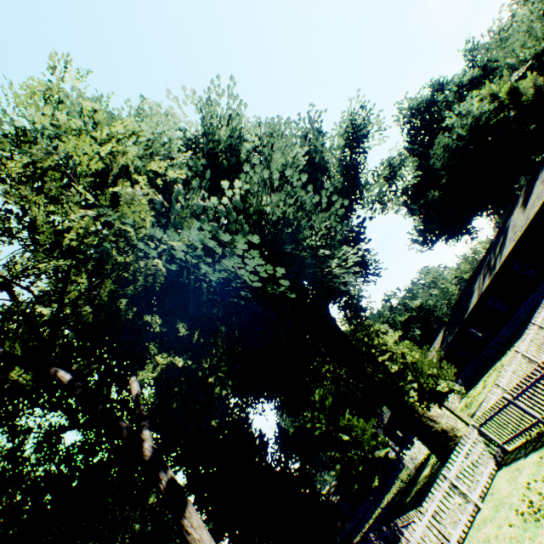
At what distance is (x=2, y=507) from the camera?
1141 cm

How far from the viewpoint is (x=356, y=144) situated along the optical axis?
2970 centimetres

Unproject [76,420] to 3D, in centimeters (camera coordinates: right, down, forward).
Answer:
(-948, 721, 1322)

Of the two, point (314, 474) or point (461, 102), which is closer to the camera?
point (314, 474)

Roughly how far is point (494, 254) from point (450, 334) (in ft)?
38.6

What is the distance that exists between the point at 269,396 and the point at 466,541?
51.5ft

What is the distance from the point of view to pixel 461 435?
15.0 meters

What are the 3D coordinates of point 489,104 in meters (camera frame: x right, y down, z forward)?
(23.65, -18.28, 29.62)

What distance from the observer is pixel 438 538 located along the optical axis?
30.7 ft

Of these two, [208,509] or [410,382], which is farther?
[208,509]

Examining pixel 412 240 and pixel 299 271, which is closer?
pixel 299 271

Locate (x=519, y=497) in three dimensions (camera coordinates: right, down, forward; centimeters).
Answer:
(676, 616, 742)

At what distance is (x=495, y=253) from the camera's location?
28.7 metres

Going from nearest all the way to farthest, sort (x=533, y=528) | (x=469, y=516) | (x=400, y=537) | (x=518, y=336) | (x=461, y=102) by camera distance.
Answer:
(x=533, y=528) → (x=469, y=516) → (x=400, y=537) → (x=518, y=336) → (x=461, y=102)

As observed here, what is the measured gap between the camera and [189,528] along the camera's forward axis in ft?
19.6

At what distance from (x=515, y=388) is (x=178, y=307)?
13315 millimetres

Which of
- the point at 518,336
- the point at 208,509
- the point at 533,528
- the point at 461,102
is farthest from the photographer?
the point at 461,102

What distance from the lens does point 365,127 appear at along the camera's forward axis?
28.5m

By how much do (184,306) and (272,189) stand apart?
13.7 meters

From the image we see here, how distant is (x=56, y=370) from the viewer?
8.30m

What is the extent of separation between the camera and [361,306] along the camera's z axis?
33.6 meters

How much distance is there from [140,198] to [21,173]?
3830mm

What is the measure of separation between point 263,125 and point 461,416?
28.5m
